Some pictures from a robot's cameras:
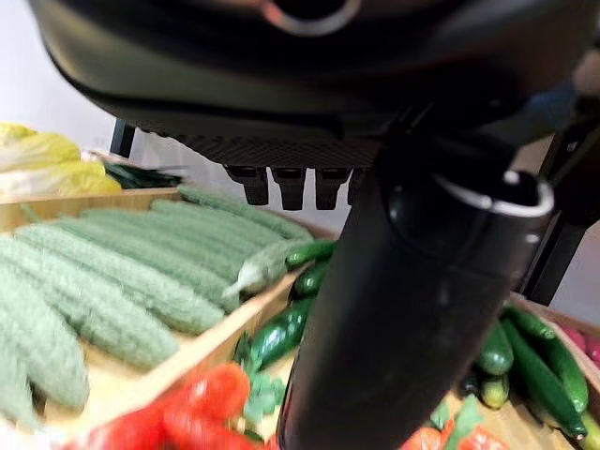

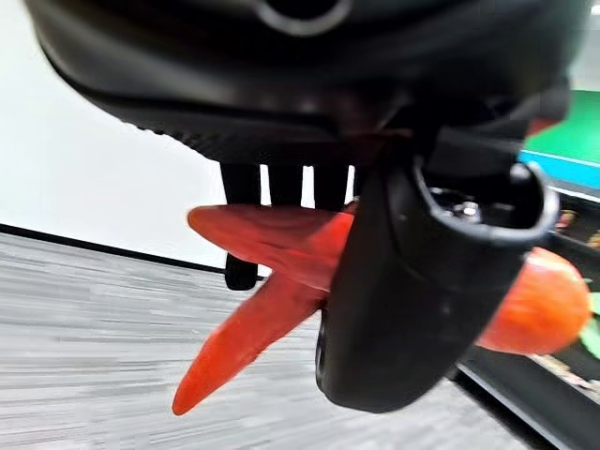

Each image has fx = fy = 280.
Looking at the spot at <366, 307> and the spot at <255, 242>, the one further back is the spot at <255, 242>.
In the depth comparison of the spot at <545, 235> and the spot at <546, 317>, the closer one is the spot at <545, 235>.
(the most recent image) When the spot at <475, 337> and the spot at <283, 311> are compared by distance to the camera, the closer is the spot at <475, 337>.
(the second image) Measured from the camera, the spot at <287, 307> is 106 millimeters away.
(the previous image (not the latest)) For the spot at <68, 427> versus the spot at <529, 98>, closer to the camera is the spot at <529, 98>.
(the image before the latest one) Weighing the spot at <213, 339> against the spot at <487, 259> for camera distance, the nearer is the spot at <487, 259>.
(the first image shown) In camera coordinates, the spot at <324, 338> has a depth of 66 millimeters.
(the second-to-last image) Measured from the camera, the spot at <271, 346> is 270 millimeters away.
